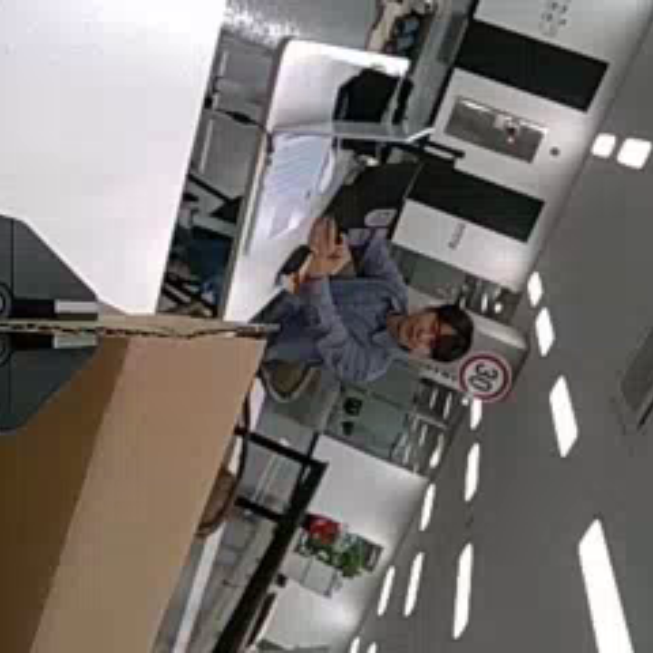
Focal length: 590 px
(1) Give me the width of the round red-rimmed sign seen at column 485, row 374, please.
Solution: about 40 centimeters
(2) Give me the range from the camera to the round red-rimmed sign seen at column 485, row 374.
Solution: about 497 centimeters
